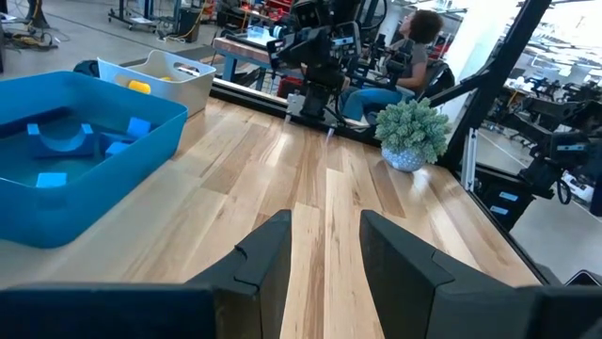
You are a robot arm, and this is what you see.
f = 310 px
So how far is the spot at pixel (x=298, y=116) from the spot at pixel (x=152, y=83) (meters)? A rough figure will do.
I get 0.34 metres.

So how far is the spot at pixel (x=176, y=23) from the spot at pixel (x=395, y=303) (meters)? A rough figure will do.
I get 5.92 metres.

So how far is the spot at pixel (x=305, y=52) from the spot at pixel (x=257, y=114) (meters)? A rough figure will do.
I get 0.21 metres.

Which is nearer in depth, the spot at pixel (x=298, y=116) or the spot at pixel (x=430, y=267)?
Should be the spot at pixel (x=430, y=267).

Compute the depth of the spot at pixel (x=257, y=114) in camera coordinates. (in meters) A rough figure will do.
Depth: 0.71 metres.

